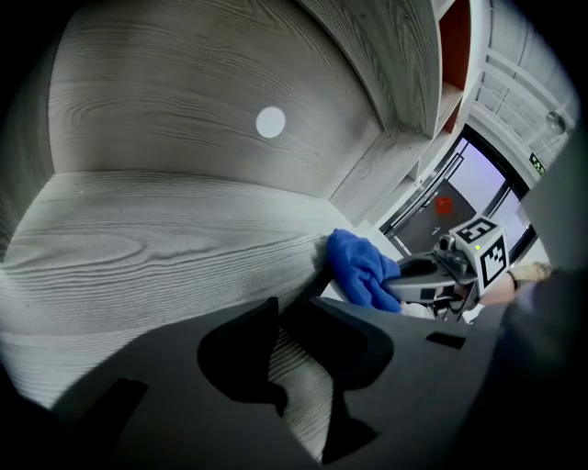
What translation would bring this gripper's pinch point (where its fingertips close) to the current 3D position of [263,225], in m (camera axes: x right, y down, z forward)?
(-0.047, -0.065, 0.067)

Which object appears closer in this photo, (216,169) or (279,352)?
(279,352)

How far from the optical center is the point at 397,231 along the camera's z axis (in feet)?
8.23

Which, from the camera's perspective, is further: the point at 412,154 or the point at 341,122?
the point at 412,154

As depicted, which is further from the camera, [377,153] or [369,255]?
[377,153]

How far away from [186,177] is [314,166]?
0.26 metres

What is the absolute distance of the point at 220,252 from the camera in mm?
116

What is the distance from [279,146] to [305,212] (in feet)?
0.44

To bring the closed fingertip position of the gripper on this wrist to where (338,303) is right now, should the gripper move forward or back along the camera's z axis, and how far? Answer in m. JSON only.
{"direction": "back", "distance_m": 0.027}

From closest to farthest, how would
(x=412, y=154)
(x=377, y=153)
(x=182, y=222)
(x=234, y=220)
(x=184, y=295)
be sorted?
(x=184, y=295), (x=182, y=222), (x=234, y=220), (x=412, y=154), (x=377, y=153)

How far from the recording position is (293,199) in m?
0.30

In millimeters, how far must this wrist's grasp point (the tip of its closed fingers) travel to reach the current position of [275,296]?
24

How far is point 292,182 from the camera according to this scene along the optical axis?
0.30m

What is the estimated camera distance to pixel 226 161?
0.620ft

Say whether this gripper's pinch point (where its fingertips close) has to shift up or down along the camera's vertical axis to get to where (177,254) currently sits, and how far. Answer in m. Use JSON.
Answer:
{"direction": "up", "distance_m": 0.037}

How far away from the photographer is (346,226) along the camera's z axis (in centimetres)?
36.4

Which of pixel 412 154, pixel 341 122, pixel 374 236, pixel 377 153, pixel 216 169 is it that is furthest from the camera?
pixel 374 236

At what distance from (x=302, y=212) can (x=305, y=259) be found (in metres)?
0.12

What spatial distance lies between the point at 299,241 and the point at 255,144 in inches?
6.68

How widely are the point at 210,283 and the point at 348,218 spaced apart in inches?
15.92

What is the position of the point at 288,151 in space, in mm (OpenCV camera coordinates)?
(-10, -155, 238)

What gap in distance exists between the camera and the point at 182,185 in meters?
0.15

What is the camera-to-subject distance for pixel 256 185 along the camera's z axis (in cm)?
25.4

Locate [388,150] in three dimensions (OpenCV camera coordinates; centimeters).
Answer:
(26.2, -23.5, 30.5)

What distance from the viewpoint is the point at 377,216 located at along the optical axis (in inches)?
22.57

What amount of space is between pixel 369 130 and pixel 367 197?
0.607ft

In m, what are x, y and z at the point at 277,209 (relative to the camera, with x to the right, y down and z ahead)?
(-0.026, -0.041, 0.227)
